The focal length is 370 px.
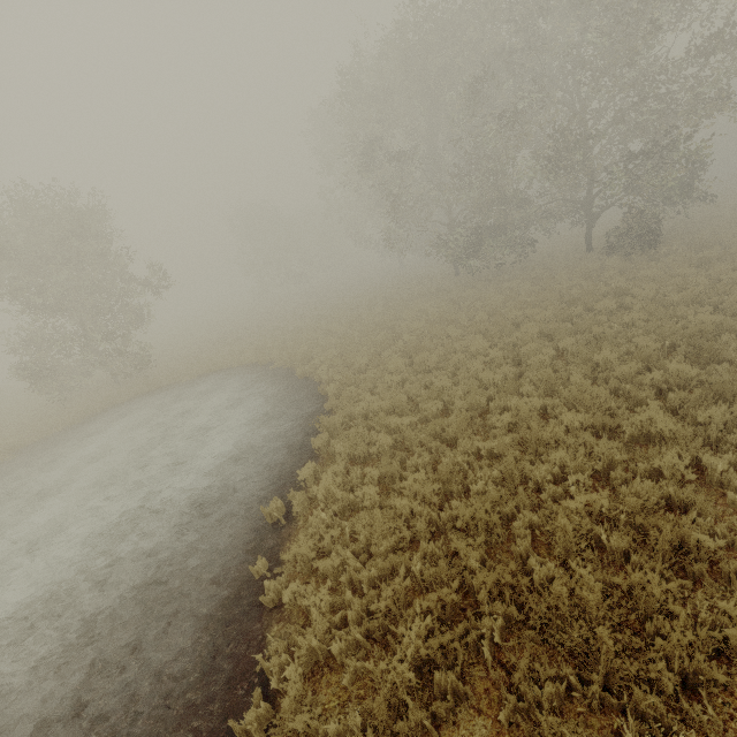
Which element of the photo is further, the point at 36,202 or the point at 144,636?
the point at 36,202

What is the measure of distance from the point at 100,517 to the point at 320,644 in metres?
8.18

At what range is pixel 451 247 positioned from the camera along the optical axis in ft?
77.6

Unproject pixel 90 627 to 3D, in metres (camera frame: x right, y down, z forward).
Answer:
(-4.73, 4.39, 6.26)

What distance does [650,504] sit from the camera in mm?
5066

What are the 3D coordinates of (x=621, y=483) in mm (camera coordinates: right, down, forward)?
(4075, 1847, 5941)

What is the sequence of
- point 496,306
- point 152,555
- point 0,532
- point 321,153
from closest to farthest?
point 152,555
point 0,532
point 496,306
point 321,153

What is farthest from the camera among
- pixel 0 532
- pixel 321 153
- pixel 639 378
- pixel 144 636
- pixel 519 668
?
pixel 321 153

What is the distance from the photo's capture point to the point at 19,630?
6.65 meters

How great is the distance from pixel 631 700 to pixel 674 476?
361 cm

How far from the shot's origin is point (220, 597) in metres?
6.07

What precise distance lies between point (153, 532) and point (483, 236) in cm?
2129

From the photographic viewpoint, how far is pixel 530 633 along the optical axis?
4.17m

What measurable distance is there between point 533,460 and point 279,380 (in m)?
12.0

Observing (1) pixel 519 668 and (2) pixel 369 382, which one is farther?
(2) pixel 369 382

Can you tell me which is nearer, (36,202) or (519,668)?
(519,668)

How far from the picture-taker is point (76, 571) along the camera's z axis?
7789 mm

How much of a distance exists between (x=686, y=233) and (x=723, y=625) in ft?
81.6

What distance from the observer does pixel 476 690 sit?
396 cm

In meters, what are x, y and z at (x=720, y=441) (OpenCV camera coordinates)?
(5.93, 1.23, 6.21)

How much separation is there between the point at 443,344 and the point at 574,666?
37.3ft

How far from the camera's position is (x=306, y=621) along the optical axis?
5230 millimetres
